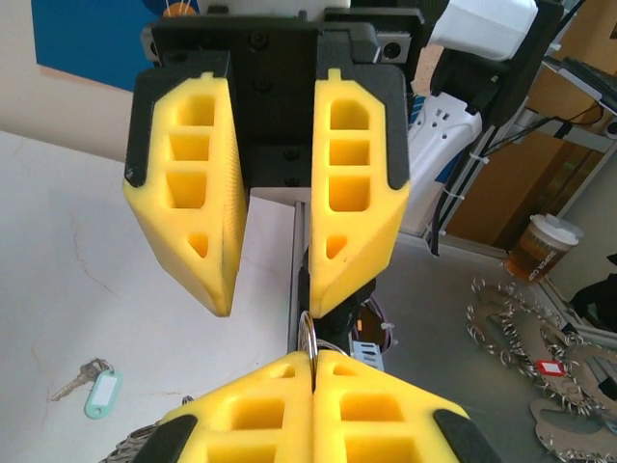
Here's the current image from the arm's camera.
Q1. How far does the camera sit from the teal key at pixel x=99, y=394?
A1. about 36.3 centimetres

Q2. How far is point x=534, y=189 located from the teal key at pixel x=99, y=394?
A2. about 107.1 centimetres

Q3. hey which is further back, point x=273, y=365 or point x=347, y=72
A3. point x=347, y=72

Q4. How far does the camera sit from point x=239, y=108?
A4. about 13.5 centimetres

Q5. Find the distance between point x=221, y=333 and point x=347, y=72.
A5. about 41.4 centimetres

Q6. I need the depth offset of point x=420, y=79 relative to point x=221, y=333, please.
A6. about 8.5 centimetres

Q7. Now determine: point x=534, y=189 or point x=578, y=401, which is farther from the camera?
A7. point x=534, y=189

